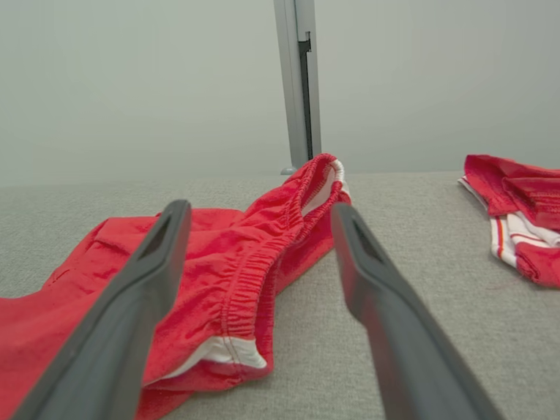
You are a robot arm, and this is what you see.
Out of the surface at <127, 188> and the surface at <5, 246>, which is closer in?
surface at <5, 246>
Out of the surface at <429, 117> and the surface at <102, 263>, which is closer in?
surface at <102, 263>
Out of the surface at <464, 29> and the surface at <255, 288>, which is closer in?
surface at <255, 288>
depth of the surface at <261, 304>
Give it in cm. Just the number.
21.3
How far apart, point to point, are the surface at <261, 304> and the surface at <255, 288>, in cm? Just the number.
2.3
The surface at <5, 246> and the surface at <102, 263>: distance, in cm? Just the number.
19.5
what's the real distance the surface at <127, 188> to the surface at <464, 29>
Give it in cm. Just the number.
58.4
